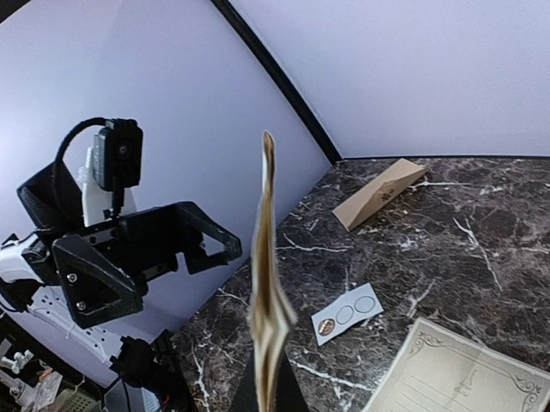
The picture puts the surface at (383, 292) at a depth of 16.5 inches.
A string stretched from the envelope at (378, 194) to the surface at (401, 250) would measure 5.6 inches.
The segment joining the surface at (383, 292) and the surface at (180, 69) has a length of 27.0 inches.
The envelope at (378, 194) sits 22.1 inches from the camera.
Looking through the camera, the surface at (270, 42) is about 29.1 inches away.
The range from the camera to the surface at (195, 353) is 22.7 inches.
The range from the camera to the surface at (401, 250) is 18.1 inches.
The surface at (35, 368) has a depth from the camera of 32.4 inches.
